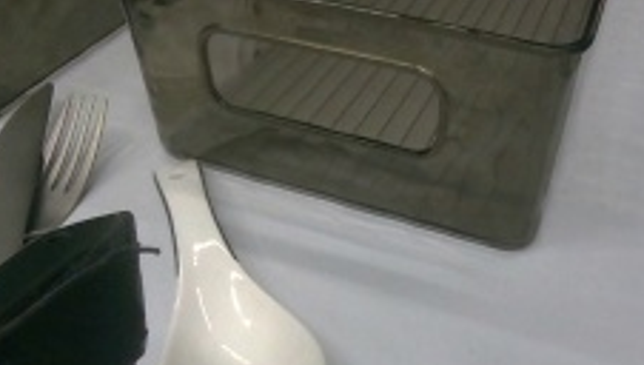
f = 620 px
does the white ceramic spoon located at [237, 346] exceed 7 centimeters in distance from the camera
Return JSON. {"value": true}
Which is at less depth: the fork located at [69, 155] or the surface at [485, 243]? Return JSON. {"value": "surface at [485, 243]"}
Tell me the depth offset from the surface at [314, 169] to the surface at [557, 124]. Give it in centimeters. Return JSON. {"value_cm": -4.8}
